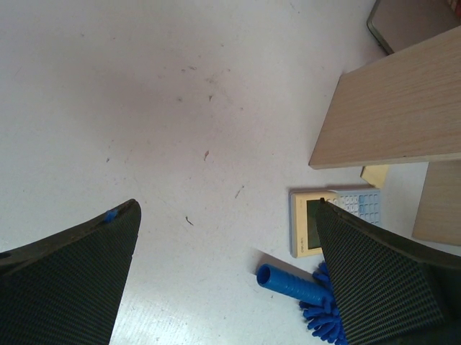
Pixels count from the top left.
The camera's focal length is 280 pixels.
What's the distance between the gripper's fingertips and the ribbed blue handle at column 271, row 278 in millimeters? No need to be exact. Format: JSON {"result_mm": 180}
